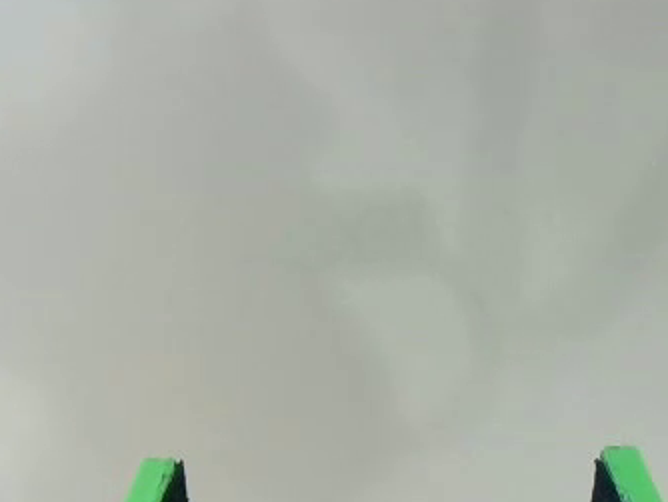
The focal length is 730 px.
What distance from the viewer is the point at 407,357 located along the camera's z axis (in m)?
0.29

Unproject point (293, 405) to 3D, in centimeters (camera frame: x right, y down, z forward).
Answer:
(-1.7, 6.4, 29.7)

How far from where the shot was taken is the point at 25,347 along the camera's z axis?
0.995 feet

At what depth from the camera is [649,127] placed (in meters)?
0.28

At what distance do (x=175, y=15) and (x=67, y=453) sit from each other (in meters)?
0.20

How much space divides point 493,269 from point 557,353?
0.147 ft

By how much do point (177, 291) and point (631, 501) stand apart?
8.57 inches

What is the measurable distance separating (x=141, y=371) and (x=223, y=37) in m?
0.14

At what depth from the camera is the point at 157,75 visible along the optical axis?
29.5 cm

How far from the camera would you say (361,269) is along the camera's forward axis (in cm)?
29.3

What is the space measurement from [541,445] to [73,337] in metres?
0.21

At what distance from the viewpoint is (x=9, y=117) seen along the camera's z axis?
0.30m

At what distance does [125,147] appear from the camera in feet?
0.97

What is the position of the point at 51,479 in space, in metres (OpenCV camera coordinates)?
(-0.131, 0.103, 0.305)

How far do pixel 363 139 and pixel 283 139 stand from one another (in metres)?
0.03

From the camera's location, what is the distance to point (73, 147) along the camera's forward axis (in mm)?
298

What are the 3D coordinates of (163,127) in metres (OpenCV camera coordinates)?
(-0.072, -0.052, 0.295)

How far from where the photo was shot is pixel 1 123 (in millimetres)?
300
